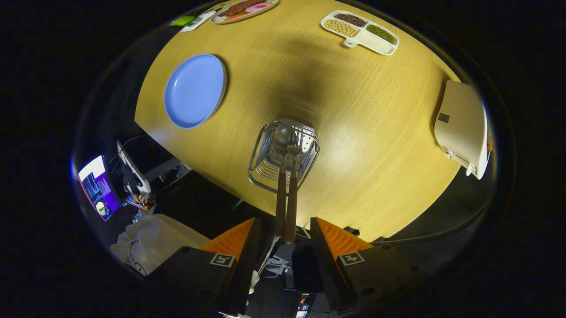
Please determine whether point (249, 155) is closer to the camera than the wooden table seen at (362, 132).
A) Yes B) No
B
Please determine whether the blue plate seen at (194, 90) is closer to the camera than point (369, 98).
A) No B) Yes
A
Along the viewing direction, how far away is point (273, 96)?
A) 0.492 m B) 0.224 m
B
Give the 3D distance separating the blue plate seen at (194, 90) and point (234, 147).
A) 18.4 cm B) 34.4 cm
A
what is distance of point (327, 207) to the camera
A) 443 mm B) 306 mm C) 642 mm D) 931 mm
B
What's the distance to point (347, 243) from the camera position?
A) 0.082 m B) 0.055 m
A
